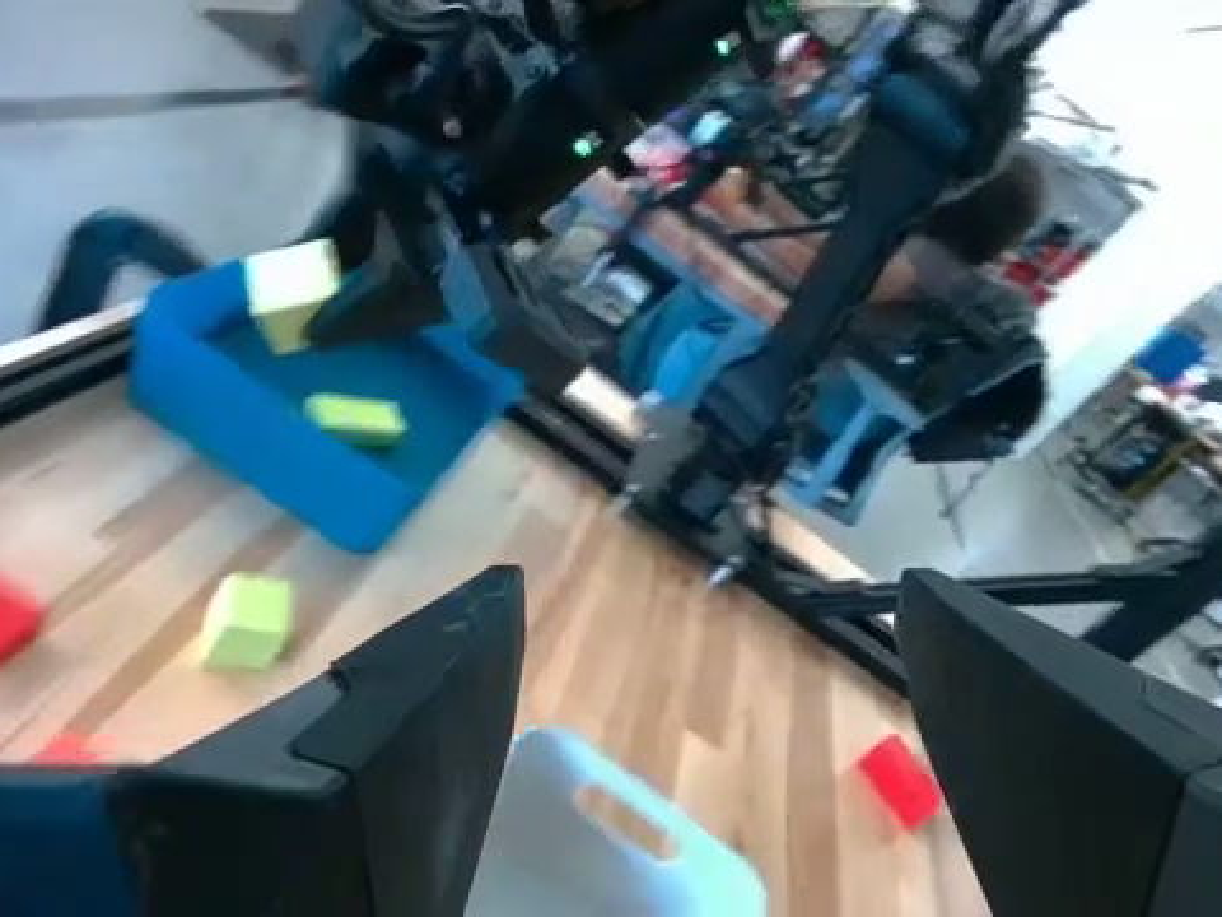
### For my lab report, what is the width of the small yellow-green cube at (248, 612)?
About 3.9 cm, judging by the image.

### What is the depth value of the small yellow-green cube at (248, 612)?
It's about 38.4 cm away.

